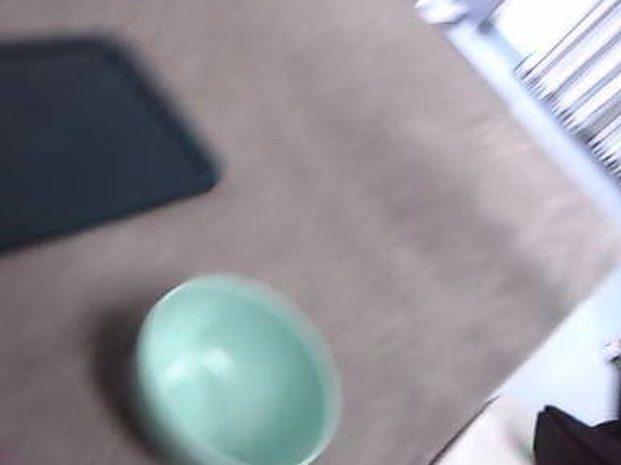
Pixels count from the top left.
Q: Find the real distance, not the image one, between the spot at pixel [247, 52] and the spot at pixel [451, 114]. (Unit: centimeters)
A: 30.1cm
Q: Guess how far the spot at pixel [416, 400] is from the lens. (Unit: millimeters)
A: 550mm
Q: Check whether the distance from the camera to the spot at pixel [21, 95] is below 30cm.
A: no
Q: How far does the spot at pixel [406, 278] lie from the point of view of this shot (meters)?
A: 0.638m
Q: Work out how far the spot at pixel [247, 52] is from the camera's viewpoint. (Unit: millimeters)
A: 712mm
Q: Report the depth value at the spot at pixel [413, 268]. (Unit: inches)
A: 25.7in
